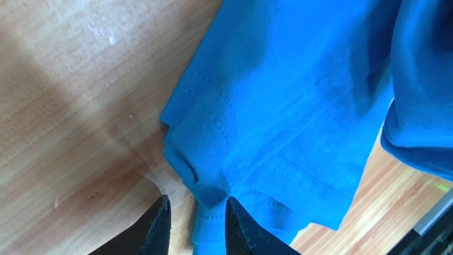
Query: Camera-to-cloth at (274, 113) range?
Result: 14.8 cm
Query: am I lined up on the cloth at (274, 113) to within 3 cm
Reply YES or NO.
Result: NO
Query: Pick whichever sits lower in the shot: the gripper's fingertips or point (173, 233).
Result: point (173, 233)
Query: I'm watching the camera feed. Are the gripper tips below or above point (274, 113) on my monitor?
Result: below
